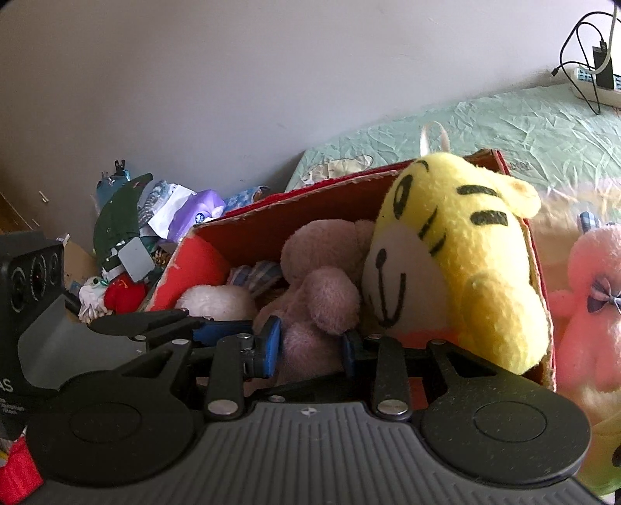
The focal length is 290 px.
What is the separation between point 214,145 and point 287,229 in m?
0.53

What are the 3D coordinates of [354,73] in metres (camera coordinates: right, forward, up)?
(0.081, 0.468, 0.334)

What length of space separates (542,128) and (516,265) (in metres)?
0.39

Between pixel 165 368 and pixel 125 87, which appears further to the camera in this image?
pixel 125 87

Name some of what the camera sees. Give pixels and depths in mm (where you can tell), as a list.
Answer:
- yellow tiger plush (458, 249): 91 mm
- green sheet (505, 124): 344 mm
- red cardboard box (294, 202): 228 mm
- mauve plush toy (322, 295): 137 mm
- pink plush (590, 295)

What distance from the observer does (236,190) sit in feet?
2.54

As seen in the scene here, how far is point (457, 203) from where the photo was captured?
0.10 metres

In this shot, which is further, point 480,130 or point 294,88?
point 294,88

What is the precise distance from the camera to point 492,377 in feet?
0.20

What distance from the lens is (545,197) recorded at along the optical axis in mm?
240

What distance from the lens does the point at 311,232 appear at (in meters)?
0.18

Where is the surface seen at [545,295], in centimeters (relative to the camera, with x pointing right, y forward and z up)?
(9.3, 8.6, -1.8)

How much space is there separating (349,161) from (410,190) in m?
0.39

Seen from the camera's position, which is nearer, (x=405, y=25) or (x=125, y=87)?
(x=405, y=25)

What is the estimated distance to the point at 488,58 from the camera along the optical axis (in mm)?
363

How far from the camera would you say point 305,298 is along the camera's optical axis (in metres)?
0.15

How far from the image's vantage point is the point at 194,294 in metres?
0.22

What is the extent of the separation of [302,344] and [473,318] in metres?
0.08
